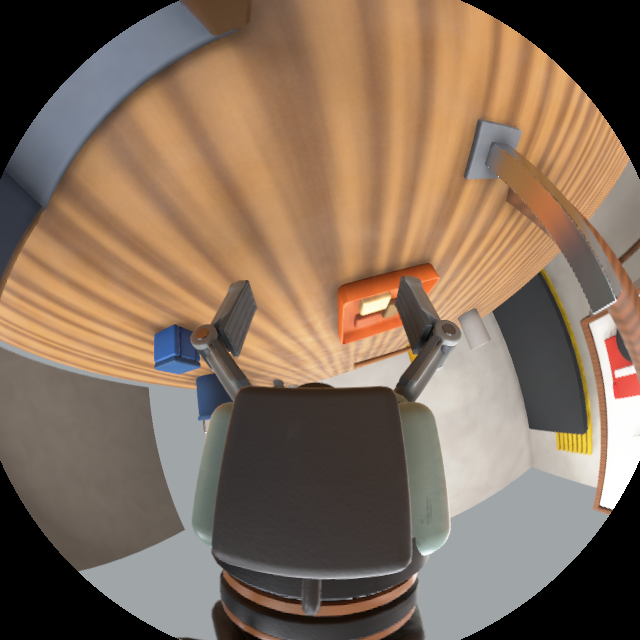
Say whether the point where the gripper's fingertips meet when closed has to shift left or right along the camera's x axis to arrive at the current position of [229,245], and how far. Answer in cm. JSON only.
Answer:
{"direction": "left", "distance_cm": 6.8}

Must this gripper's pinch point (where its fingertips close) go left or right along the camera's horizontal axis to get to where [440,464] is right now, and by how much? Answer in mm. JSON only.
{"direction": "right", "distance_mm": 29}

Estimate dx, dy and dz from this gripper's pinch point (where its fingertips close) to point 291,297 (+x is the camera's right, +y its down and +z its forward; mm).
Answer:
(-34, -6, 94)

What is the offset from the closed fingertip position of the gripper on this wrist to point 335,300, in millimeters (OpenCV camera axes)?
(17, -6, 131)

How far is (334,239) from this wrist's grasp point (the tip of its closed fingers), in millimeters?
55

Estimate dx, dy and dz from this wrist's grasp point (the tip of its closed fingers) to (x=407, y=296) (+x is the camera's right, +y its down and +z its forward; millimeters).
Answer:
(47, 5, -21)

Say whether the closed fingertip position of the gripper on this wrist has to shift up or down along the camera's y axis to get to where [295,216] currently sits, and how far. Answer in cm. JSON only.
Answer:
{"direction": "up", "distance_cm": 5.1}

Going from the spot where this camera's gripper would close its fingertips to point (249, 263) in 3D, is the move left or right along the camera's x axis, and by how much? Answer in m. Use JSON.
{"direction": "left", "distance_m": 0.060}

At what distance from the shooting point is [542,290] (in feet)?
3.650

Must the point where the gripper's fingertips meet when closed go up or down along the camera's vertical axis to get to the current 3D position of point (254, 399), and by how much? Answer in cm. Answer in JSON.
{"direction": "down", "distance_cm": 3.3}

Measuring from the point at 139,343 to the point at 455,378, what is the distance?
9.216 feet

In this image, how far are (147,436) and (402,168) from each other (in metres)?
4.739

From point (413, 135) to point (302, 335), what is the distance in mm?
314

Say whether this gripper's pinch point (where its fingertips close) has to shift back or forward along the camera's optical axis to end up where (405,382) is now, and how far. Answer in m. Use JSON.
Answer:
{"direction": "back", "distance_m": 0.059}

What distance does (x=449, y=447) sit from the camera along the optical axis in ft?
6.182

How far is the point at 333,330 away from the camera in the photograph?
374 millimetres

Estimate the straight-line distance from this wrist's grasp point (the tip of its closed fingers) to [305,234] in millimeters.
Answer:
49

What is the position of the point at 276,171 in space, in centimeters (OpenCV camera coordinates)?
(-2.4, -8.2, 9.5)

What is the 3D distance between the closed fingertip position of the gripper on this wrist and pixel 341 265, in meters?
0.075

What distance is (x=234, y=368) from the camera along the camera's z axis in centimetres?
8.1
